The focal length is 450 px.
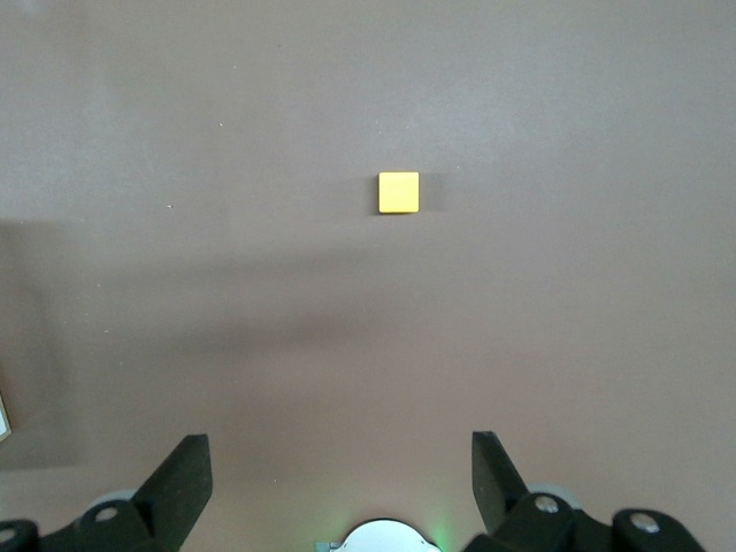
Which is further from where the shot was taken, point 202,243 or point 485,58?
point 202,243

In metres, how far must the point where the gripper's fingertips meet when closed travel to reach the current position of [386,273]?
0.475

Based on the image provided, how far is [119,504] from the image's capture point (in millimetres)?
107

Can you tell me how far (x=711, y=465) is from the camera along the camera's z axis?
2.244 feet

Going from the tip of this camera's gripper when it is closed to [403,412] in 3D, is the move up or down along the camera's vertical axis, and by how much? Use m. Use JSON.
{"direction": "down", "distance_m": 0.146}

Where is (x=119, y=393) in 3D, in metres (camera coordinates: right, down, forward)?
(-0.391, 0.180, 0.686)

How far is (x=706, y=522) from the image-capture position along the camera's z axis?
2.318 feet

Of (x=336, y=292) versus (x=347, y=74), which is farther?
(x=336, y=292)

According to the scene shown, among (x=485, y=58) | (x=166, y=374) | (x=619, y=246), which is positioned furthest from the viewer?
(x=166, y=374)

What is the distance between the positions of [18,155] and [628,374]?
923 millimetres

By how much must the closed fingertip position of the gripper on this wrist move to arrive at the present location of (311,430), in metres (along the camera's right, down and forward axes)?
(-0.082, 0.178, 0.527)

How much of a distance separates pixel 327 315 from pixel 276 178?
0.674 feet

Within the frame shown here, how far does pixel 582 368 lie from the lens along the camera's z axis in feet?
2.151

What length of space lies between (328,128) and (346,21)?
0.133 meters

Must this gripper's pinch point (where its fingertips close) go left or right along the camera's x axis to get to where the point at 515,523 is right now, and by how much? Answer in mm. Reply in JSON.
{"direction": "right", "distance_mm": 43}

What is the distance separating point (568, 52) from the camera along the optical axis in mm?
562

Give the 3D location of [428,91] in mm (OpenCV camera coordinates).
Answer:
(75, -243, 577)

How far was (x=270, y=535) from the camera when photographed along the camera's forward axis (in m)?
0.737

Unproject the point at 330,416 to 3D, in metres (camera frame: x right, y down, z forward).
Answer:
(-0.062, 0.214, 0.685)

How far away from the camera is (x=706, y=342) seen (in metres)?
0.641

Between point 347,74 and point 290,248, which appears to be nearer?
point 347,74

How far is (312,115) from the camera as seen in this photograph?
588mm

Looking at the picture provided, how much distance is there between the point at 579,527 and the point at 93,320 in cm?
72.6

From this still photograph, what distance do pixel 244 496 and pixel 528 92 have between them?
740mm

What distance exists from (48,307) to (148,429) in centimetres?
23.8

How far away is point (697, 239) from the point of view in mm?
610

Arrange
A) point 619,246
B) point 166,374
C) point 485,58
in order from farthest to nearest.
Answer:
point 166,374
point 619,246
point 485,58
